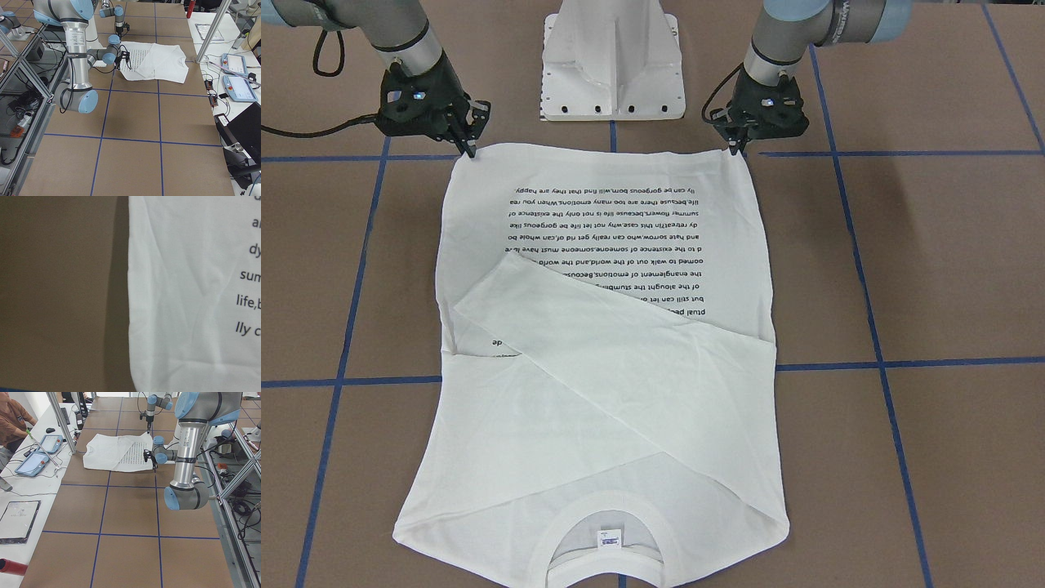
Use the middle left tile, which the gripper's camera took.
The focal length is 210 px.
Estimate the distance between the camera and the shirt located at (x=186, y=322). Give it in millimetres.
170 millimetres
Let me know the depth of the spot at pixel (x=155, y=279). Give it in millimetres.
166 millimetres
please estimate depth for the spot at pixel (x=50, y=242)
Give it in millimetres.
159 millimetres
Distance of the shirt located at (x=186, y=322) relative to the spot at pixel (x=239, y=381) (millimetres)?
70 millimetres
